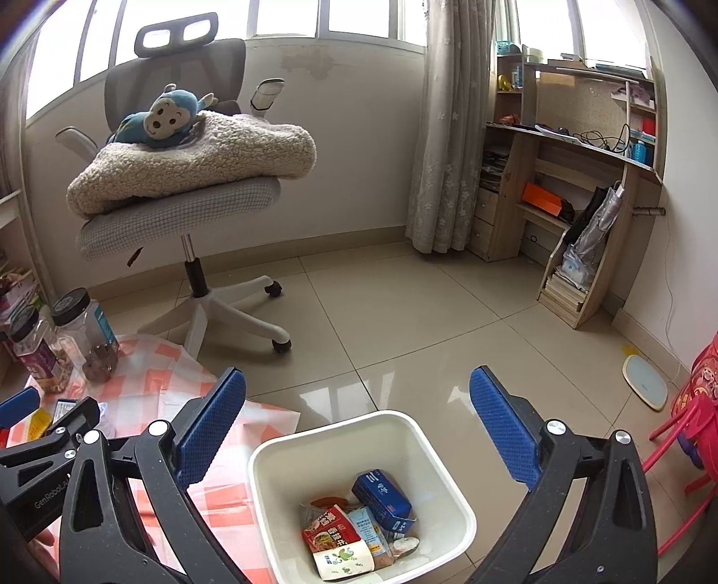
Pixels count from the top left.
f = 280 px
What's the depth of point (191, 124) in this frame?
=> 42.0 centimeters
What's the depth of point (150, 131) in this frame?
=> 35.6 centimeters
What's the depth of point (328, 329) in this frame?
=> 89.5 centimeters
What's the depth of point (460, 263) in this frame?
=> 131.2 centimeters
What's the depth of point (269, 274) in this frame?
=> 118.8 centimeters
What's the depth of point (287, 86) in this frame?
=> 91.1 centimeters
